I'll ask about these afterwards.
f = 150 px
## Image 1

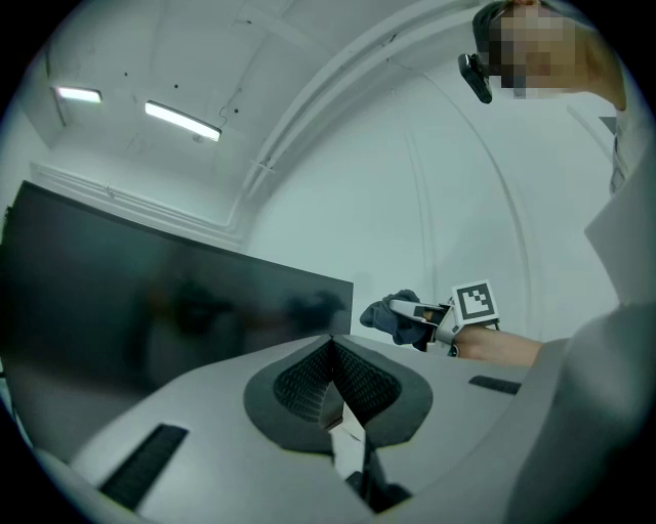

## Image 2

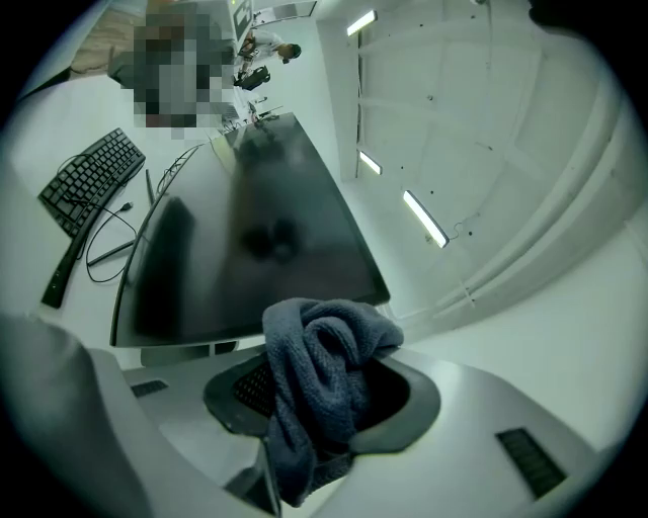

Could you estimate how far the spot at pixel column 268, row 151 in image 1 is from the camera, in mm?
1709
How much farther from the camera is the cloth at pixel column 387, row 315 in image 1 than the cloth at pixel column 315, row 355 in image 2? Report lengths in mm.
228
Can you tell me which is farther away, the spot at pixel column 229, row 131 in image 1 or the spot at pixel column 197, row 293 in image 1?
spot at pixel column 229, row 131 in image 1
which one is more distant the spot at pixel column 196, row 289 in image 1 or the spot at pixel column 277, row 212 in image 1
spot at pixel column 277, row 212 in image 1
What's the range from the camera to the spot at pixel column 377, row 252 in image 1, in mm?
650
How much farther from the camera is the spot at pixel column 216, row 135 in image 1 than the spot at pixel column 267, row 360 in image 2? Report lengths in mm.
1297
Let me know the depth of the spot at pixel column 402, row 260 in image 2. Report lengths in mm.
3408
